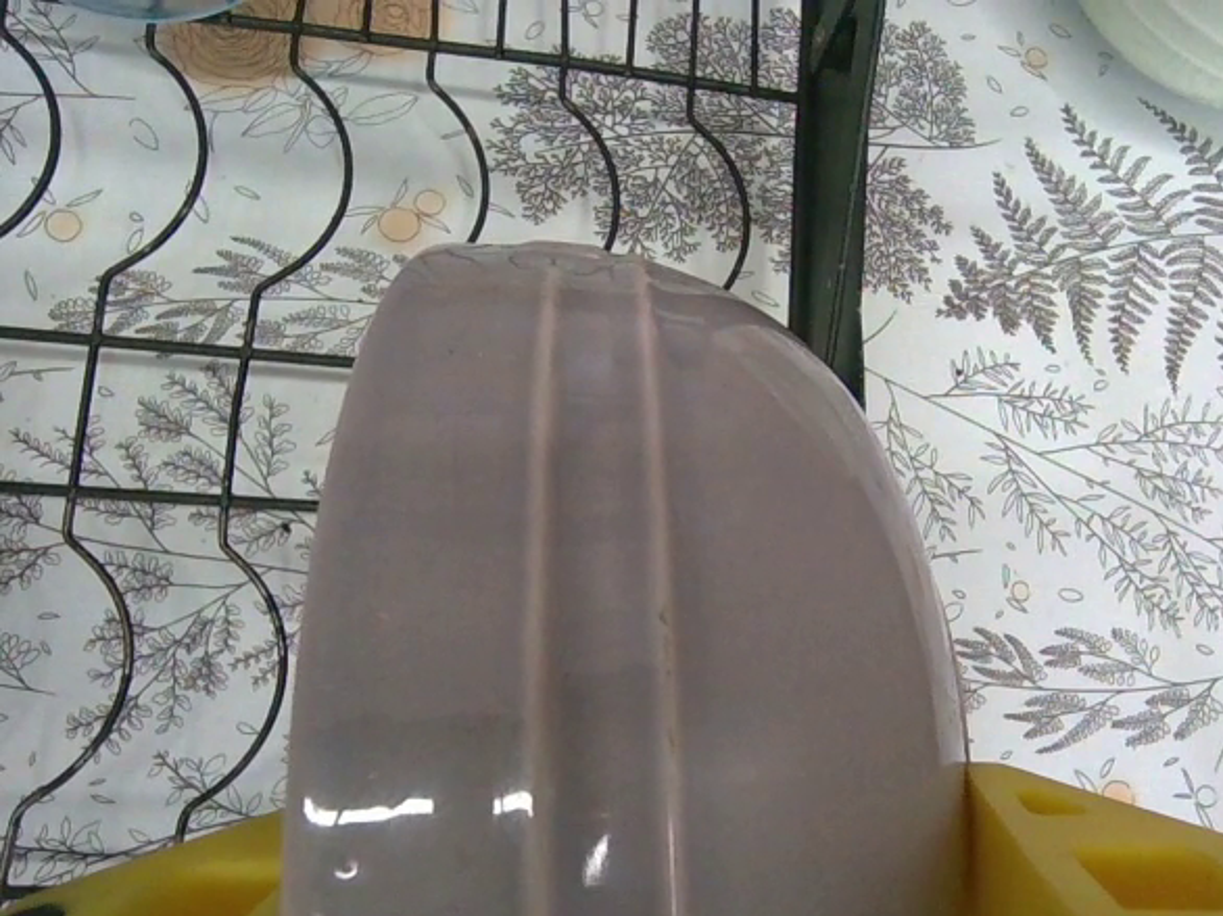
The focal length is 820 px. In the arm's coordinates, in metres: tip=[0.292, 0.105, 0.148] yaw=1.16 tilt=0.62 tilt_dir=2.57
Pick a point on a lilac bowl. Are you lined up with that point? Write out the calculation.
Lilac bowl: pixel (627, 627)
Where the gripper would land, going straight down: (684, 810)
Error right in the picture ≈ -0.008 m
Error up in the picture ≈ 0.021 m
Picture right, in the arm's axes = (cos(yaw), sin(yaw)) = (cos(1.16), sin(1.16)) = (0.399, 0.917)
Picture up, in the arm's axes = (-sin(yaw), cos(yaw)) = (-0.917, 0.399)
Move = error right × picture right + error up × picture up = -0.008 × (0.399, 0.917) + 0.021 × (-0.917, 0.399) = (-0.022, 0.001) m
New position = tip + move = (0.292, 0.105) + (-0.022, 0.001) = (0.270, 0.106) m
Length of the move = √((-0.022)² + 0.001²) = 0.022 m
Lined up (within 0.02 m)? 0.022 ≥ 0.02, so no
